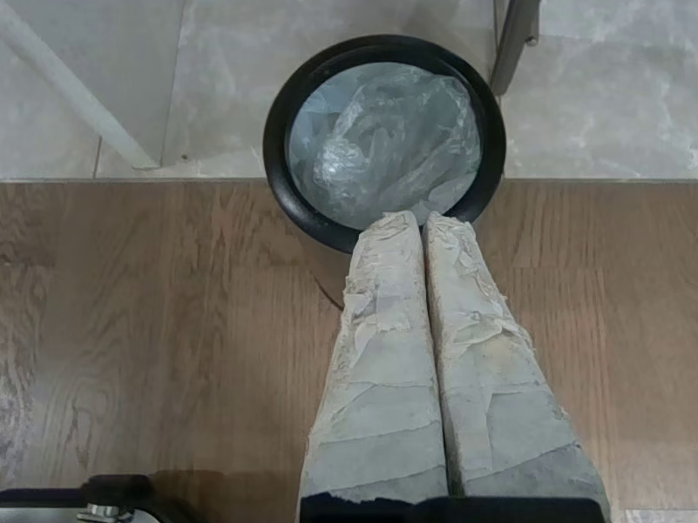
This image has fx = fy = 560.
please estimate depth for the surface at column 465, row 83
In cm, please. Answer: about 50.1 centimetres
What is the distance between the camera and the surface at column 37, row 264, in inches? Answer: about 32.8 inches
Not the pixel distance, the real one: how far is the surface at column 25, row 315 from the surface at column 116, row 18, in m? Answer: about 0.429 metres
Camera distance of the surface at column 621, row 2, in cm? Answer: about 89.5 centimetres
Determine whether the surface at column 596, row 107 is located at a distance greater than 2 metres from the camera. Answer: no
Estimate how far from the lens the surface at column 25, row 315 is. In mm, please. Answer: about 814 millimetres
